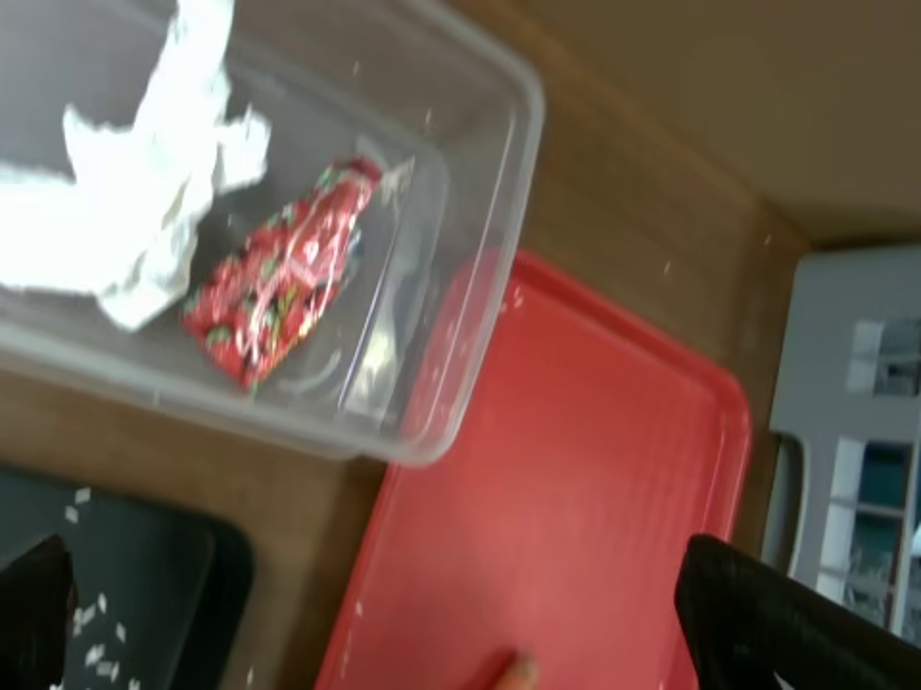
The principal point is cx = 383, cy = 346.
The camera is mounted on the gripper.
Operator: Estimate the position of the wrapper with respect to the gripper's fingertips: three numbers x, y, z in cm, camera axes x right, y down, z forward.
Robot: (-4.8, -6.3, 22.0)
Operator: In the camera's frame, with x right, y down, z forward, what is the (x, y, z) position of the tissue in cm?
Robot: (-10.1, -6.2, 25.0)
